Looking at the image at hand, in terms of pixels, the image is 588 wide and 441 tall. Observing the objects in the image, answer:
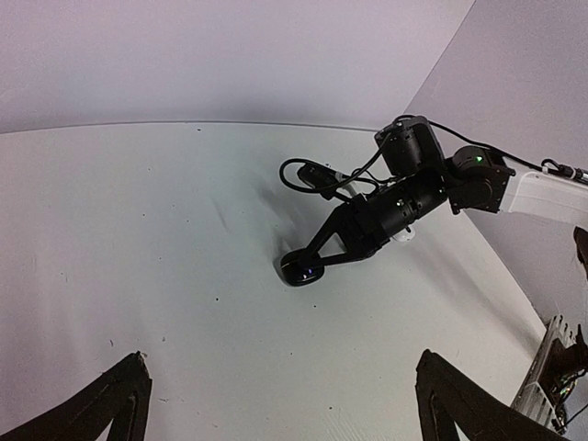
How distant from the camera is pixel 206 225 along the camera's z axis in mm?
400

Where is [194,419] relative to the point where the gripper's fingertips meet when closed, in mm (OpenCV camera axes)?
(-84, 136, 146)

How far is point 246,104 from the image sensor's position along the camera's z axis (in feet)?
1.972

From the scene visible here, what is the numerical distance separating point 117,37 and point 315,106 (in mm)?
459

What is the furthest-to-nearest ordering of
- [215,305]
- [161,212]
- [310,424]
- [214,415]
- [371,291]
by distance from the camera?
[371,291] → [161,212] → [215,305] → [310,424] → [214,415]

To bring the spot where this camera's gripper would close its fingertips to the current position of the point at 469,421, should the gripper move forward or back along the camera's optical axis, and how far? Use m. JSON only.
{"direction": "back", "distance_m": 0.034}

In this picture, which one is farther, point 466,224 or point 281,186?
point 466,224

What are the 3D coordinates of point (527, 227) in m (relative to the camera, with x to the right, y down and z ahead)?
(0.622, 0.031, 0.636)

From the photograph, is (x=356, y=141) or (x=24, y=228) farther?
(x=356, y=141)

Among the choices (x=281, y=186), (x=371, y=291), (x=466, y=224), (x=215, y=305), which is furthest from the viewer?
(x=466, y=224)

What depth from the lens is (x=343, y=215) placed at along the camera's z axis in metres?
0.345

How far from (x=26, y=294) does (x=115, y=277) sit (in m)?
0.106

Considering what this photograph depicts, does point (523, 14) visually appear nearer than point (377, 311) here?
No

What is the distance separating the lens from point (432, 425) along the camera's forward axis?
78mm

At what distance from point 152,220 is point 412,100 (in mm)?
820

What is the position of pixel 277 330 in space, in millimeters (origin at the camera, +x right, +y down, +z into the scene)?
(-9, 130, 337)

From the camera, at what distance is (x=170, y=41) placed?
42.0cm

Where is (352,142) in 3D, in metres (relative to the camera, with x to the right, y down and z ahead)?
(0.161, -0.174, 0.727)

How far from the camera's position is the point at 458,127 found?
0.755 metres

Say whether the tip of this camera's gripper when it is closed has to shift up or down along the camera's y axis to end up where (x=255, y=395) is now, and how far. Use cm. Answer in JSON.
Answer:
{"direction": "down", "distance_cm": 12.7}

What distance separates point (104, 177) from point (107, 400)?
38.9 centimetres

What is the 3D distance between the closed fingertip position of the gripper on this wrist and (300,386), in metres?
0.244

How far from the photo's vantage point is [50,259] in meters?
0.278

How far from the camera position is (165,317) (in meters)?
0.297

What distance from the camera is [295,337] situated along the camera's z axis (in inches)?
13.34

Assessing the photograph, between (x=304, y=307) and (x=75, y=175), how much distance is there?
0.356 m

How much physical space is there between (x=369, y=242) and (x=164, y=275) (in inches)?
9.15
